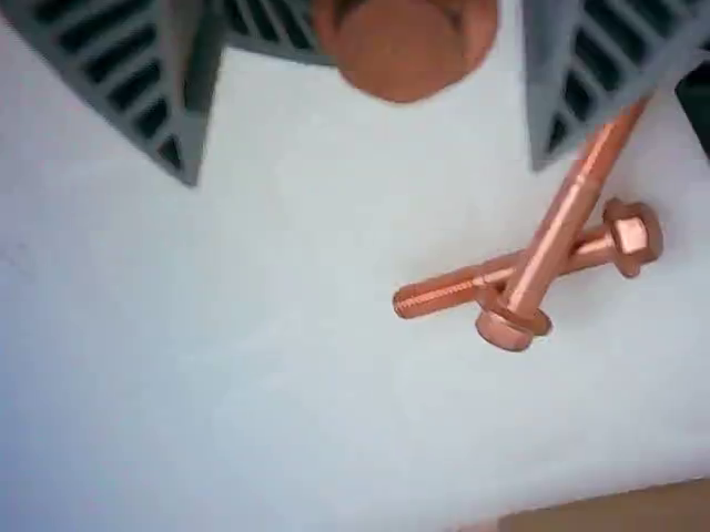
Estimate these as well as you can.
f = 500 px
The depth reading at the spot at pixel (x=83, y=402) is 207 millimetres.
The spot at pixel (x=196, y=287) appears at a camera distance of 220 millimetres.
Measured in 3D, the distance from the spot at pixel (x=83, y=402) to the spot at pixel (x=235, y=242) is 90 millimetres.
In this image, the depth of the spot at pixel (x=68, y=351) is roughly 213 millimetres.
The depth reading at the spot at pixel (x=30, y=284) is 221 millimetres.
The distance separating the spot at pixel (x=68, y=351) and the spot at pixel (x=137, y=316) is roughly 30 millimetres.
